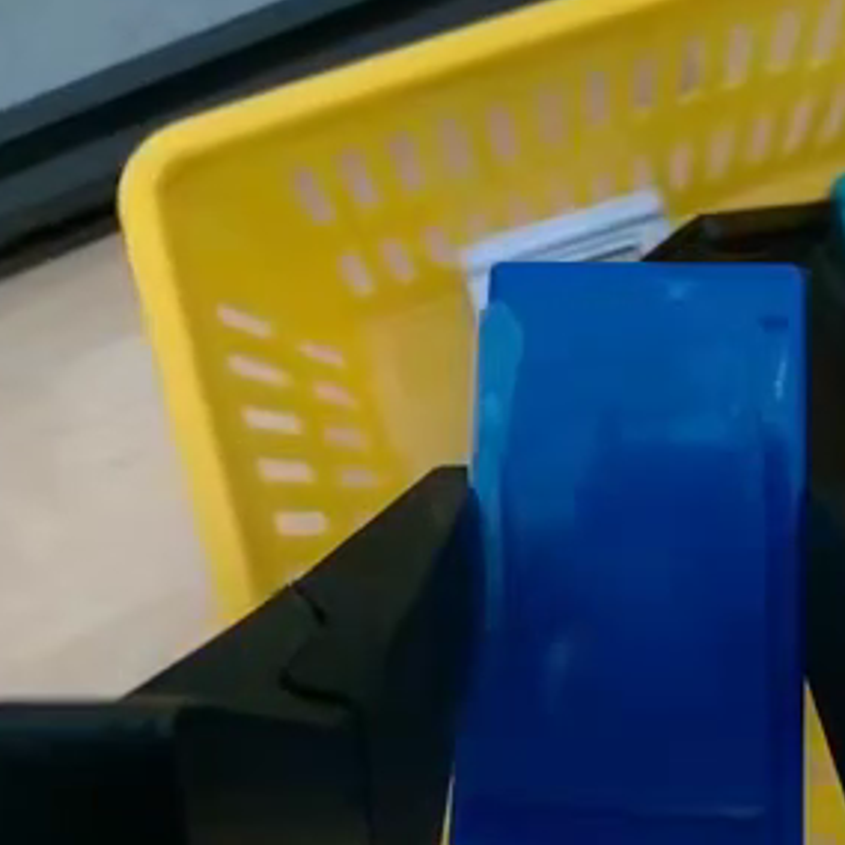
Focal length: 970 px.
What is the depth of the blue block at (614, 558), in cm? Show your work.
Actual size ≈ 3.0 cm
Edges: (479, 558), (800, 560)
Apparent size = √((800 − 479)² + (560 − 558)²) = 321 px
Depth = focal length × actual size ÷ apparent size = 970 × 3.0 ÷ 321 = 9.1 cm
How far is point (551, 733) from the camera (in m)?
0.087
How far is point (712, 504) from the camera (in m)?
0.091
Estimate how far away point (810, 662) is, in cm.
9.5
